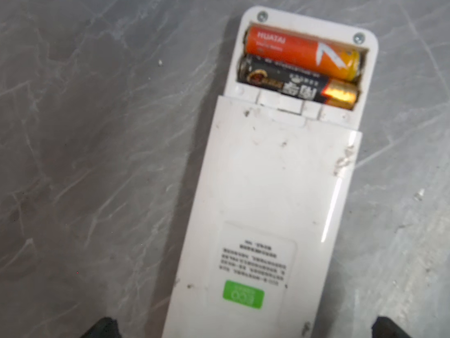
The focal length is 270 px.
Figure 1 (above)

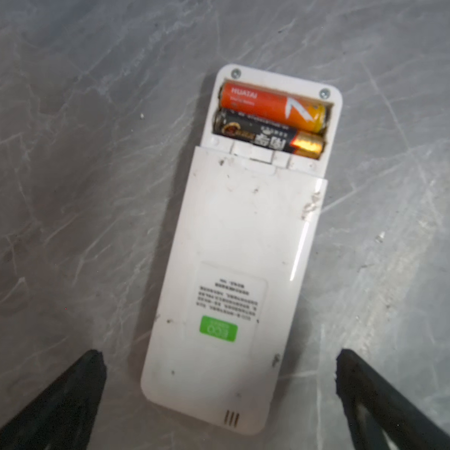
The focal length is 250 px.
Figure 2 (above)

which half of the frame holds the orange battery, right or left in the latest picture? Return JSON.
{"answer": "right"}
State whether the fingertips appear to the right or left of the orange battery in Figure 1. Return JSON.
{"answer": "left"}
